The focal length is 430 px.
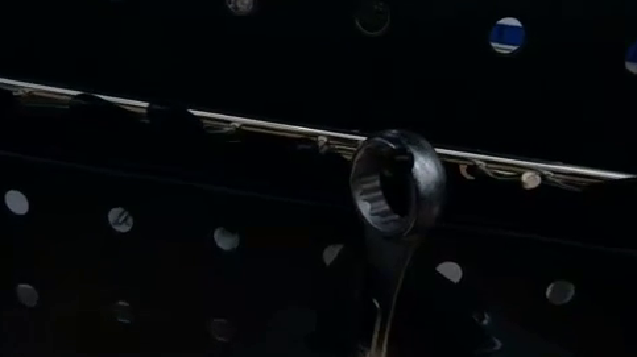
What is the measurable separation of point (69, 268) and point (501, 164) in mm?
140

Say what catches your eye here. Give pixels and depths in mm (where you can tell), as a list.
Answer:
- small silver hook (485, 171): 119 mm
- silver ring-ended wrench (394, 190)

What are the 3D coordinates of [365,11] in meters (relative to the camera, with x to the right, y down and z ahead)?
(0.012, -0.043, 0.111)

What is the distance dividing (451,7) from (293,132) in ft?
0.173

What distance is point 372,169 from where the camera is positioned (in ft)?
0.364

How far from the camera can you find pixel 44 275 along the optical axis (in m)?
0.142

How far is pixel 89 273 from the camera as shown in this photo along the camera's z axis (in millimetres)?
141

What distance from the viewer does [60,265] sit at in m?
0.142

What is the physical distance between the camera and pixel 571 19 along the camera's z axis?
105mm

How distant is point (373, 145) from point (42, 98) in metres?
0.094

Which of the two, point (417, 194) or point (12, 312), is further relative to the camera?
point (12, 312)

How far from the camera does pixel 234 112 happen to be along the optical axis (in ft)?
0.401

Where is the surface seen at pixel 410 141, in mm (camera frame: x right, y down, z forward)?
(24, -9, 109)

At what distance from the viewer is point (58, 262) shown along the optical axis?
0.464 feet

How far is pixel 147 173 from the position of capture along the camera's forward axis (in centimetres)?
13.1

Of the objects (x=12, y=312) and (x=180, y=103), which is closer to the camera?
(x=180, y=103)
